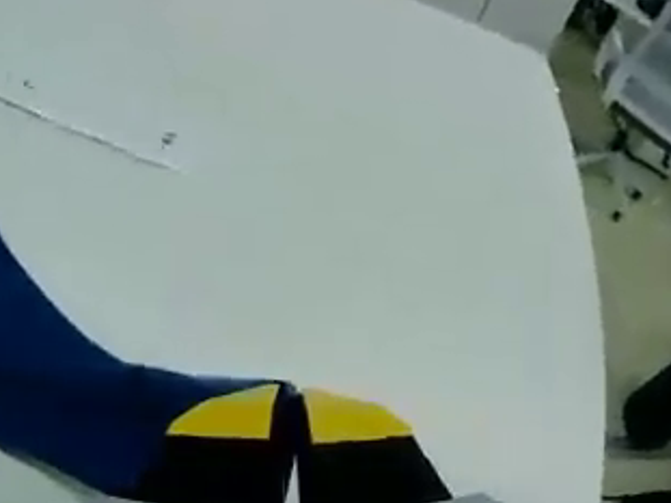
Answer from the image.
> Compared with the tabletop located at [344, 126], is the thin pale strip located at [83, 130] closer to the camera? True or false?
true
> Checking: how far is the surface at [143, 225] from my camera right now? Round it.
35 cm
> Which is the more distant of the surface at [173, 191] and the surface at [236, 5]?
the surface at [236, 5]
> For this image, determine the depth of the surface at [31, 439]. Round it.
23 cm
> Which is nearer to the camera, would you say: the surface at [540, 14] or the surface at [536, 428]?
the surface at [536, 428]
